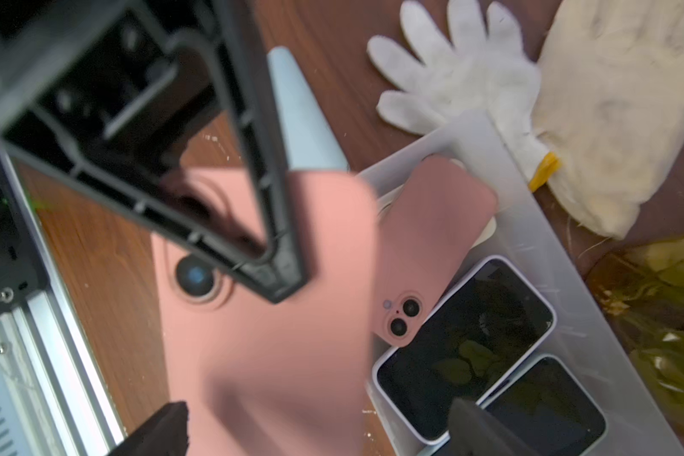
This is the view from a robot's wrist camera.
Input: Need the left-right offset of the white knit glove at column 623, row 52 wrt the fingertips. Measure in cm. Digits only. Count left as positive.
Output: -30.0
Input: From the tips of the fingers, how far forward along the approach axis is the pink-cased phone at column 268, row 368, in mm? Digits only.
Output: 12
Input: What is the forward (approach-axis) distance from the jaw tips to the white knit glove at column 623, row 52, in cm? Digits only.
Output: 26.1
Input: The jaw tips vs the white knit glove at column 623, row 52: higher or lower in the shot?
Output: Lower
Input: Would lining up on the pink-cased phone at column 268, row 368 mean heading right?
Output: No
